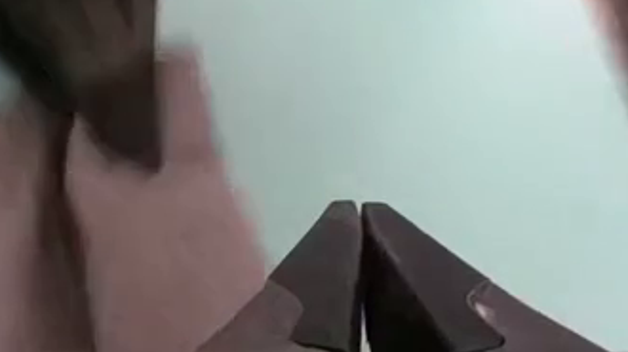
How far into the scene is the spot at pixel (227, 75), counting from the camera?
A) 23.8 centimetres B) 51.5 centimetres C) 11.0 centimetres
A
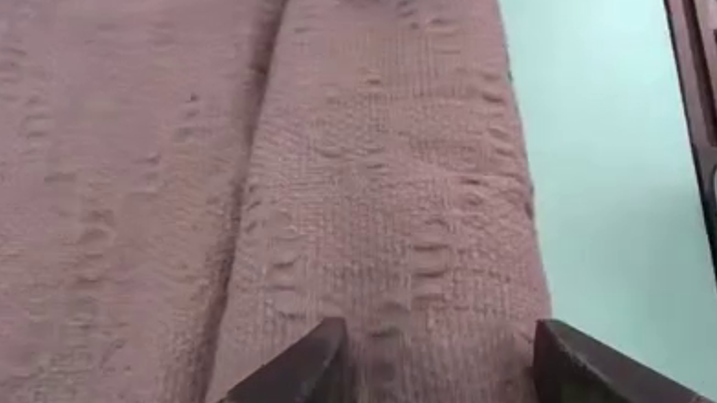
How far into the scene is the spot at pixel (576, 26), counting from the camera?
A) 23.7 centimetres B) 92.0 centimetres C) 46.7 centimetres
A
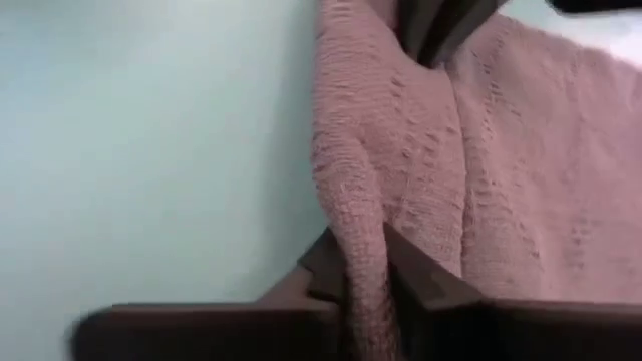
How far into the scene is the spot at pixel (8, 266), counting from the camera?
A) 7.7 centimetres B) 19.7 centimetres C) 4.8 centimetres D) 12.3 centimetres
A
